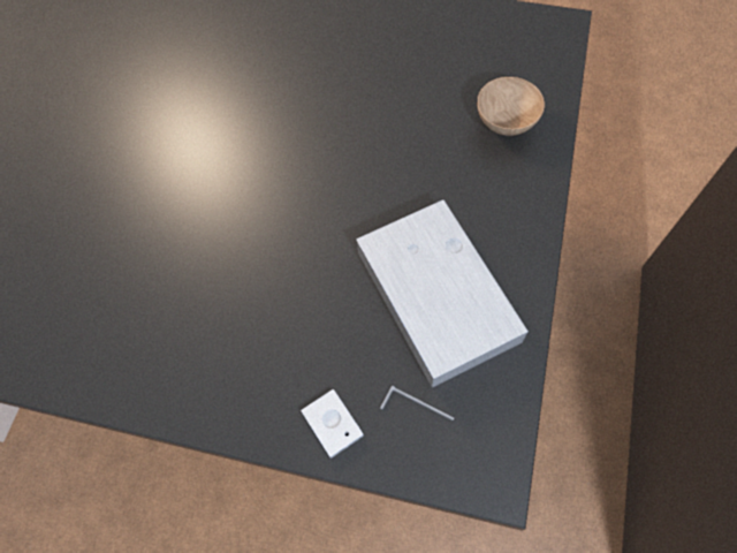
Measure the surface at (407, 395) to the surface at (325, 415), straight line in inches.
4 inches.

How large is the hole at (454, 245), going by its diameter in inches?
1 inch.

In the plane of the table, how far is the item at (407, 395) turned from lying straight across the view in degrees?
28°.

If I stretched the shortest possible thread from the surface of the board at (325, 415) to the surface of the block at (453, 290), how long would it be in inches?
4 inches.

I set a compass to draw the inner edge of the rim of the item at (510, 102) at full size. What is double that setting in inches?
4 inches.

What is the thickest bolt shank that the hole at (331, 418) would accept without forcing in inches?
1 inch.

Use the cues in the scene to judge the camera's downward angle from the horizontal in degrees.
65°.

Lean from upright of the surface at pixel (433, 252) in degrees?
90°.

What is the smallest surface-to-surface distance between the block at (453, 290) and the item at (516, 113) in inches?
6 inches.

